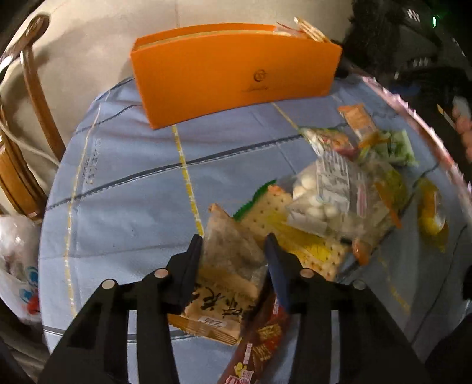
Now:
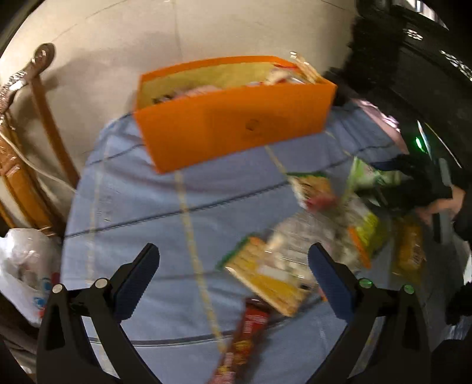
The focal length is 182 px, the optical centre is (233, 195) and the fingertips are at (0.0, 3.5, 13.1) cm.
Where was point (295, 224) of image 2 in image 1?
[324, 163]
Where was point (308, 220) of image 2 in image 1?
[337, 160]
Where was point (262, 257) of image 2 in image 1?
[291, 203]
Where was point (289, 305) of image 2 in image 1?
[325, 272]
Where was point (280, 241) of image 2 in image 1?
[311, 181]
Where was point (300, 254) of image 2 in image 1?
[339, 196]
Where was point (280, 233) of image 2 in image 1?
[309, 175]
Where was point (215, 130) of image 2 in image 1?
[219, 78]
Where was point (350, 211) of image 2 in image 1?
[373, 165]
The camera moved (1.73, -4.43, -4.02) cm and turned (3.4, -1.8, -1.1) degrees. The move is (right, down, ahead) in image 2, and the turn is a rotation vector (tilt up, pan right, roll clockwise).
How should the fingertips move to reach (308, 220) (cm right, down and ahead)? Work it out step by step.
In image 1: (337, 160)
Lens distortion: too large to triangulate
Depth: about 17.1 cm
Right of the camera: about 7.6 cm
Down from the camera: about 2.5 cm
Offset = (right, down, depth) - fingertips = (7.6, 2.5, 17.1) - (0.0, 3.5, 13.1) = (7.6, -1.0, 4.0) cm
Between the fingers? no
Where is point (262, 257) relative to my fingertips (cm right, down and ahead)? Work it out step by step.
In image 1: (291, 203)
Lens distortion: small
Corrected for the turn = (291, 203) rotated by (-3.4, 1.8, 1.1) degrees = (297, 215)
Disparity in y = 215 - 257 = -42 px
Pixels from centre = 215 - 195 = 20 px
Depth = (focal length * move down - pixels from centre * move ahead) / disparity = (182 * (-4.43) - 20 * (-4.02)) / (-42) = (-806.26 - (-80.4)) / (-42) = -725.86 / (-42) = 17.3 cm
Right of the camera: about 3.0 cm
Down from the camera: about 6.1 cm
Offset = (right, down, depth) - fingertips = (3.0, 6.1, 17.3) - (0.0, 3.5, 13.1) = (3.0, 2.6, 4.2) cm
Between the fingers? no
